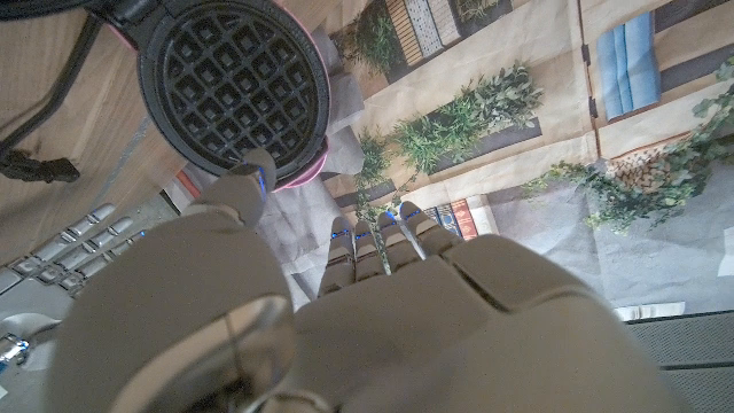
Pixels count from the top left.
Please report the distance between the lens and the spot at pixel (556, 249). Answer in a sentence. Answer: The spot at pixel (556, 249) is at a depth of 21.1 inches.
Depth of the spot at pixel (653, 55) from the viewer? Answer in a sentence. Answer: Along the camera's viewing axis, the spot at pixel (653, 55) is 14.2 inches out.
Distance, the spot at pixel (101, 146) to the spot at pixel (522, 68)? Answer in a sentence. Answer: The Euclidean distance from the spot at pixel (101, 146) to the spot at pixel (522, 68) measures 24.7 inches.
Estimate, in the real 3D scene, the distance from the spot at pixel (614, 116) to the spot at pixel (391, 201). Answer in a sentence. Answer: From the spot at pixel (614, 116) to the spot at pixel (391, 201) it is 15.5 inches.
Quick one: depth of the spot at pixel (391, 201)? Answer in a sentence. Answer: The depth of the spot at pixel (391, 201) is 23.4 inches.
